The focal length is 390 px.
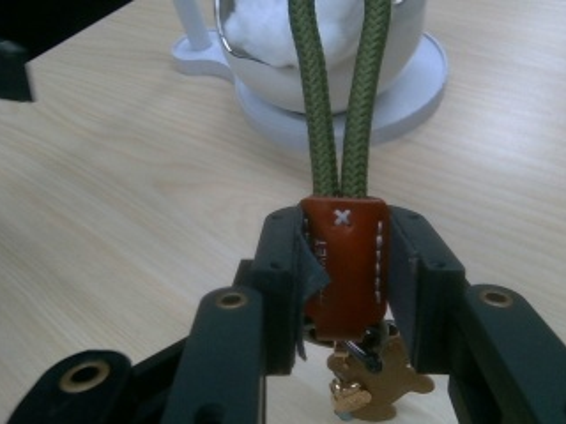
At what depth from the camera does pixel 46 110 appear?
0.369 m

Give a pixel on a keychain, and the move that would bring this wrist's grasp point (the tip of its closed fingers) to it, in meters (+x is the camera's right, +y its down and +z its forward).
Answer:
(344, 265), offset (-0.003, 0.005, -0.028)

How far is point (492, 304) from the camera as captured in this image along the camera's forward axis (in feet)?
0.214

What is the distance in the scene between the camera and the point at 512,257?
19.6 centimetres

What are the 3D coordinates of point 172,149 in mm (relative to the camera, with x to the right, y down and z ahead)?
(-85, -48, 302)

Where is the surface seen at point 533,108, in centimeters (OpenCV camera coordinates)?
(17.7, -7.3, 26.0)

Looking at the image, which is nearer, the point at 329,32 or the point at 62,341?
the point at 329,32

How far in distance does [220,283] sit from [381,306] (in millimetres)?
146

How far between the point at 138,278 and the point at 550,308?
0.221m

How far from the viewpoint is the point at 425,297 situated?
0.225 ft

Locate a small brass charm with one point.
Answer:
(375, 378)

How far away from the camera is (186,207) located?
0.262m

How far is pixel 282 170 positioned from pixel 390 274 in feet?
0.619

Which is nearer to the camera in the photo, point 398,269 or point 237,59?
point 398,269

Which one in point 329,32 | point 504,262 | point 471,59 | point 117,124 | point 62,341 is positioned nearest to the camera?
point 329,32

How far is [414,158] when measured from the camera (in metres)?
0.251

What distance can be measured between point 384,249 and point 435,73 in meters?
0.246

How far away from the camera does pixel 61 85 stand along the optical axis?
0.394 metres

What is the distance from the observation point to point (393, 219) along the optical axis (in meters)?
0.083
